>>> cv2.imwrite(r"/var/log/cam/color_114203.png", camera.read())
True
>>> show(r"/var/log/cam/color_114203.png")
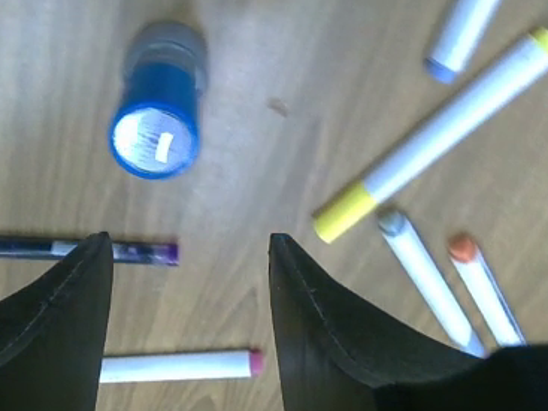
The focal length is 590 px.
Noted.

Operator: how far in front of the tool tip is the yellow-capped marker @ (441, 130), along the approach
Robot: 8.3 cm.
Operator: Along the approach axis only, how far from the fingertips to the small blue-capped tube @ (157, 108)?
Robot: 4.2 cm.
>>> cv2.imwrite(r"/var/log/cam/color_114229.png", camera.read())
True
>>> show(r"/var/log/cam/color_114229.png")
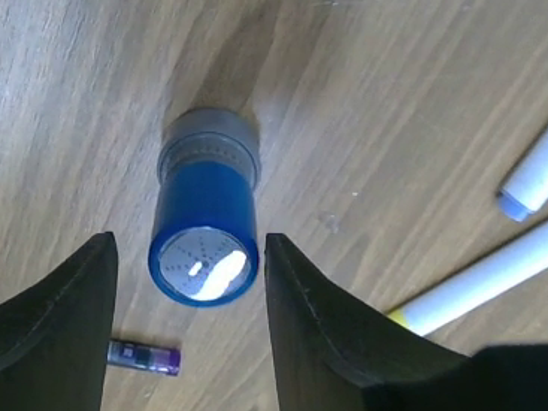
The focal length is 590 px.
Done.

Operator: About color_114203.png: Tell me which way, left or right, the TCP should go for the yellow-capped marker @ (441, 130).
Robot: Right.
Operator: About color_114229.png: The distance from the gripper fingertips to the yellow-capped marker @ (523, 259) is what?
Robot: 13.0 cm.
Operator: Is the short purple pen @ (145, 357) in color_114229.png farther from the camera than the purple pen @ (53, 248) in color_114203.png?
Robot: Nope.
